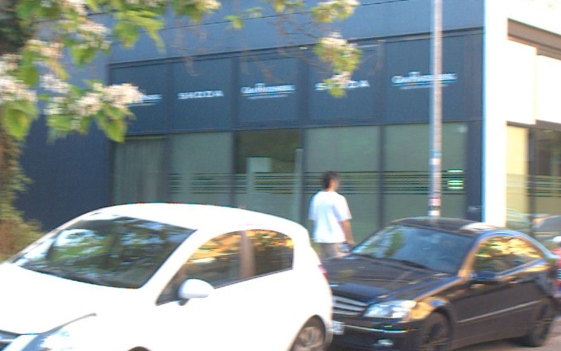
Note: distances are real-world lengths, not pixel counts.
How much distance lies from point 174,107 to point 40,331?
16179 mm

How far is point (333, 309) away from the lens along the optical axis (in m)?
9.63

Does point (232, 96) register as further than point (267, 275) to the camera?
Yes

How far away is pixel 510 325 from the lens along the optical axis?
12.0 meters

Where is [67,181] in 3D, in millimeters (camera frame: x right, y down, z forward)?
(-5192, 147, 24616)

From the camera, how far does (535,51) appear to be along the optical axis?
20716 mm

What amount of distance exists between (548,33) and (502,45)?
2.25 meters

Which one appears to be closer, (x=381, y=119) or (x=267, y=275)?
(x=267, y=275)

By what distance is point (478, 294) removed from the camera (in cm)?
1126

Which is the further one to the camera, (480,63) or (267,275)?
(480,63)

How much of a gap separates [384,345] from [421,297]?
0.61m

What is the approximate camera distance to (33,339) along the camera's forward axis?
266 inches

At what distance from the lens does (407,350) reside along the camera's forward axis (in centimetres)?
1028

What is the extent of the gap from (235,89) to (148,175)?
24.6 feet

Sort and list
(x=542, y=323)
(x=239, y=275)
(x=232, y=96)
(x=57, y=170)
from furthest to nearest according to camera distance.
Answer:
(x=57, y=170) > (x=232, y=96) > (x=542, y=323) > (x=239, y=275)

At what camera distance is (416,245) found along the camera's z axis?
11811 mm

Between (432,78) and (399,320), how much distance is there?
10034 millimetres

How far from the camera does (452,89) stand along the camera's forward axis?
1938cm

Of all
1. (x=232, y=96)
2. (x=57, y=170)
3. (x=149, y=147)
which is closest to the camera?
(x=232, y=96)

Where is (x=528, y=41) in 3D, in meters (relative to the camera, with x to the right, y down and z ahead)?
(4.77, -2.46, 20.38)

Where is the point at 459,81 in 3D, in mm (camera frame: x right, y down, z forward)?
(3280, -1639, 19331)

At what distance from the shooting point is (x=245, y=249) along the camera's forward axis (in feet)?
27.7

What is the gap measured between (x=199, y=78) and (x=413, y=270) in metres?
12.1
